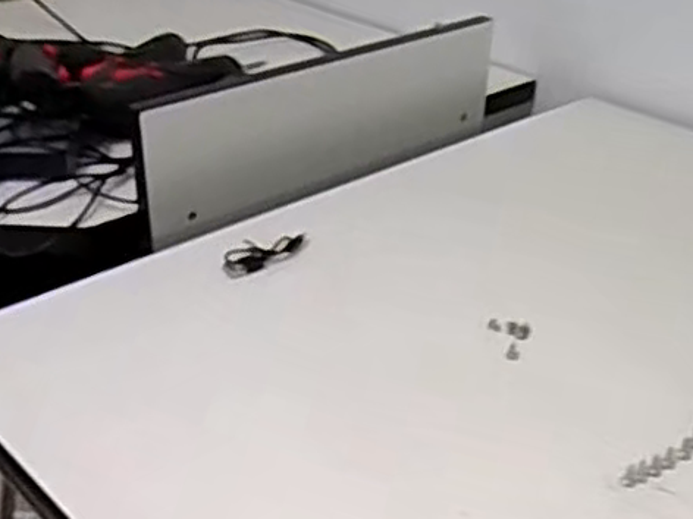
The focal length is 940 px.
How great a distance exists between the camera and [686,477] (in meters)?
0.48

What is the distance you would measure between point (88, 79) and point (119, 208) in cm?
19.6

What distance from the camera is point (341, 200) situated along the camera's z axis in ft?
2.38

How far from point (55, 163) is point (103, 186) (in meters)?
0.05

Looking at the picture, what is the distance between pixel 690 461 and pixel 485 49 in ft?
1.75

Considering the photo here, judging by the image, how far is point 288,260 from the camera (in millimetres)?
662

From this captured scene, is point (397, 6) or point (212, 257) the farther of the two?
point (397, 6)

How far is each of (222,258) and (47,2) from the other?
0.64 meters

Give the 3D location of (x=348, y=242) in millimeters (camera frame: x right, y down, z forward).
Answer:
(2, -12, 683)

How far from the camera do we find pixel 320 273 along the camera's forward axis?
659mm

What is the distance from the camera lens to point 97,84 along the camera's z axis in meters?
0.85

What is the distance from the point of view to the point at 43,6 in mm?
1126

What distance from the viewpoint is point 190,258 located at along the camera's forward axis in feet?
2.14

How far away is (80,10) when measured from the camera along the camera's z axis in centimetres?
114.0

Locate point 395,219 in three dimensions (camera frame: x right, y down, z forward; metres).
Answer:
(0.038, -0.031, 0.717)

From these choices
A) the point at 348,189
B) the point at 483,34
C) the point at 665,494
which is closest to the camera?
the point at 665,494

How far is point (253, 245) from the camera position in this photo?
0.67 m

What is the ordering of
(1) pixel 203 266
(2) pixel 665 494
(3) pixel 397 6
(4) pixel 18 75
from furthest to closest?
1. (3) pixel 397 6
2. (4) pixel 18 75
3. (1) pixel 203 266
4. (2) pixel 665 494

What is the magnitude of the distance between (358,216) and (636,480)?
12.34 inches

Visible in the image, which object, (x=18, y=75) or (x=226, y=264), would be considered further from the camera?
(x=18, y=75)

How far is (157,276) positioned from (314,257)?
10.9 cm

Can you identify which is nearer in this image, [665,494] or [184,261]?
[665,494]

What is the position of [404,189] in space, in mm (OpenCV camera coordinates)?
(47, -56, 755)
